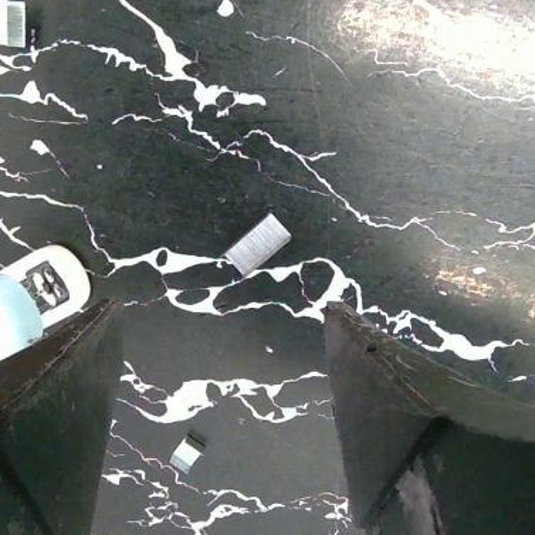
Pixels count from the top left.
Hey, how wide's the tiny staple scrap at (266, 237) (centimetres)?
Approx. 1.3 centimetres.

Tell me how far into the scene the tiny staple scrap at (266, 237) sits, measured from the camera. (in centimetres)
Approx. 21.4 centimetres.

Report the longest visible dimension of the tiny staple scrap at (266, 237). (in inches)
Approx. 1.0 inches.

